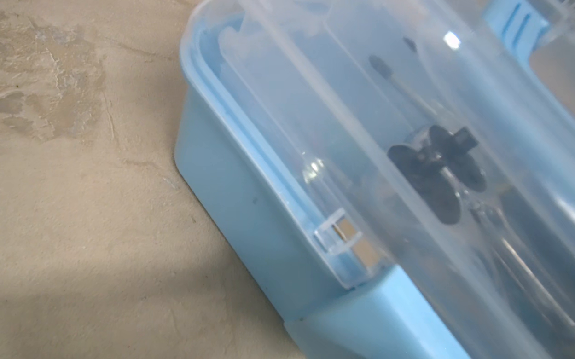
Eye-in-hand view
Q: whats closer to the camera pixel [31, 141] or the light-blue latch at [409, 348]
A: the light-blue latch at [409, 348]
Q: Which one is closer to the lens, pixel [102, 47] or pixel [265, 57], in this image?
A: pixel [265, 57]
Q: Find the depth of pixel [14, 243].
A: approximately 0.116m
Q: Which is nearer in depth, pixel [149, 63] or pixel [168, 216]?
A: pixel [168, 216]
